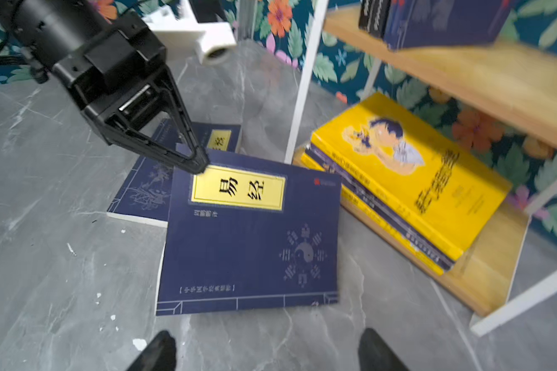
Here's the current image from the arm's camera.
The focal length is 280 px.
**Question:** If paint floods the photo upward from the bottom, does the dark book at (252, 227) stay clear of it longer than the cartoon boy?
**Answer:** no

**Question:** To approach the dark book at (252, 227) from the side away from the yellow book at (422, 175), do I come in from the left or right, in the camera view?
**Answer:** left

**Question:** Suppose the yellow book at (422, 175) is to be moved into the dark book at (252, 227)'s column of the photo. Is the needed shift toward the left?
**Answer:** yes

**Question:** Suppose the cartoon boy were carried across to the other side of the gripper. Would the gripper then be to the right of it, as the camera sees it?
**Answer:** yes

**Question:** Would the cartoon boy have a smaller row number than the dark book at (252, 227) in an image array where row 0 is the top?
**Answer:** yes

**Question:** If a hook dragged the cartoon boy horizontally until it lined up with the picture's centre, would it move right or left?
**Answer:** left

